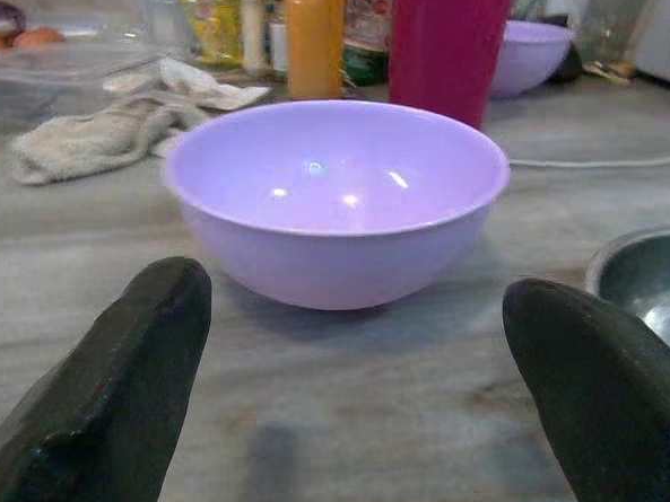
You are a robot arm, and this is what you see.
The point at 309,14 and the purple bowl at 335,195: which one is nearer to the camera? The purple bowl at 335,195
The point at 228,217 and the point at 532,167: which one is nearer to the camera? The point at 228,217
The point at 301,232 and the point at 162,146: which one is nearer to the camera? The point at 301,232
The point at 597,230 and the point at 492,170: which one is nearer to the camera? The point at 492,170
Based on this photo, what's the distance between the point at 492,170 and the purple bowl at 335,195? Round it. 8 cm
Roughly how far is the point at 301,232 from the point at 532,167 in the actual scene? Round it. 25 cm
